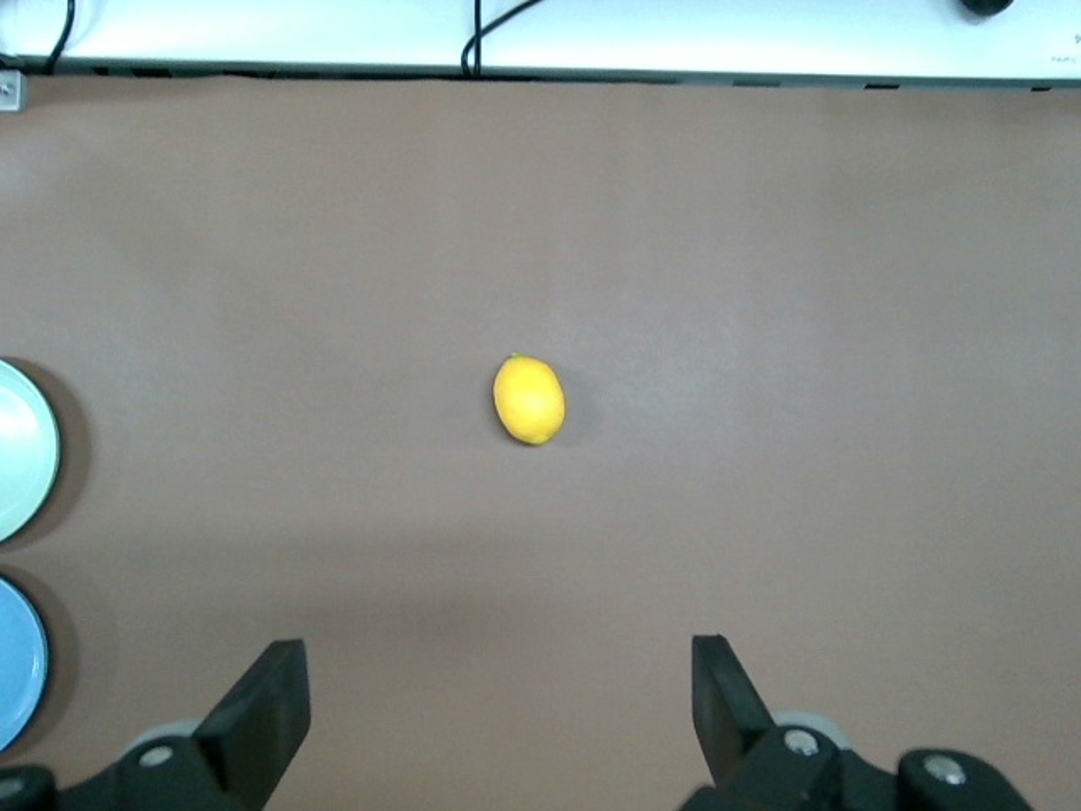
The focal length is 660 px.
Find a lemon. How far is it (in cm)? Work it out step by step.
Location: (527, 389)
Opposite edges: (528, 357), (528, 443)
Size in pixels = 443 - 357 = 86 px
Actual size: about 8.2 cm
Distance = focal length * actual size / size in pixels = 660 * 8.2 / 86 = 62.9 cm
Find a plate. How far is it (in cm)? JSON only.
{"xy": [27, 423], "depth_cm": 64.1}
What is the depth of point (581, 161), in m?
0.67
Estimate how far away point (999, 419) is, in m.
0.66
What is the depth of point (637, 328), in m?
0.66
